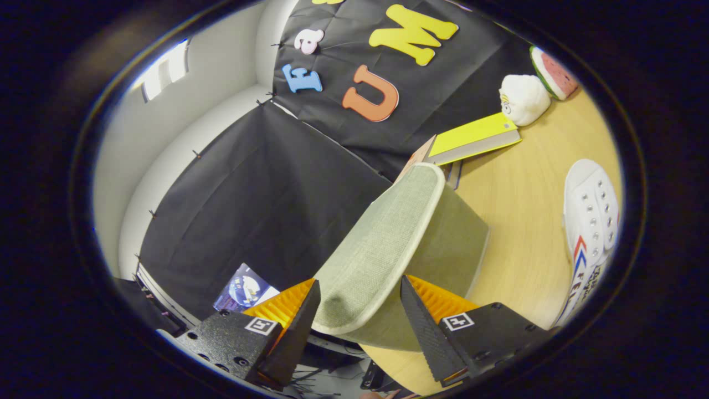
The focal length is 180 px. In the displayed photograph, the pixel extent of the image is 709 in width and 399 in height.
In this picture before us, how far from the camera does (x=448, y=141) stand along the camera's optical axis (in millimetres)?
461

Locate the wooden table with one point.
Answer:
(521, 188)

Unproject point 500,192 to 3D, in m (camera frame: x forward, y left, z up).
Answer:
(0.286, -0.294, 0.027)

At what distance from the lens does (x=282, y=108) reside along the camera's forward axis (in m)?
1.155

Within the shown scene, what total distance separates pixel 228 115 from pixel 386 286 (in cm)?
247.3

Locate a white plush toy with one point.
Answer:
[523, 98]

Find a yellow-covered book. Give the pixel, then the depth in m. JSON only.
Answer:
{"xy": [476, 136], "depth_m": 0.362}

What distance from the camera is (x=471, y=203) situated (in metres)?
0.363

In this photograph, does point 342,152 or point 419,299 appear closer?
point 419,299

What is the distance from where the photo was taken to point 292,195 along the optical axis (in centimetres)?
104.2

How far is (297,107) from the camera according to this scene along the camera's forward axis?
3.581 feet

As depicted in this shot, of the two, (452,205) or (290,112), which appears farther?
(290,112)

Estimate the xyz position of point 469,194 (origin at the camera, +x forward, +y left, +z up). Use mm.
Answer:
(393, -281, 28)

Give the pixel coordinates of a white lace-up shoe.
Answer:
(589, 221)

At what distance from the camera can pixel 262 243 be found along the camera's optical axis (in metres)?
0.963

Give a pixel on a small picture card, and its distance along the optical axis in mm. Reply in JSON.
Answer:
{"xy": [246, 291], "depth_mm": 840}

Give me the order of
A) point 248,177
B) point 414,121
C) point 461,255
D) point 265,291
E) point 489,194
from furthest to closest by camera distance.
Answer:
point 248,177, point 265,291, point 414,121, point 489,194, point 461,255

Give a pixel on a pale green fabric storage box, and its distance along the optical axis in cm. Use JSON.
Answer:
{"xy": [460, 244], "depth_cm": 19.6}

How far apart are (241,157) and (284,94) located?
2.172 ft

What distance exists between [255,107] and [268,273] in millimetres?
1512

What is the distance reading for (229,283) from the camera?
2.709 ft

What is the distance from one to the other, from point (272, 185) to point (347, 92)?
78.5 cm

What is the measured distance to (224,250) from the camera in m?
0.886
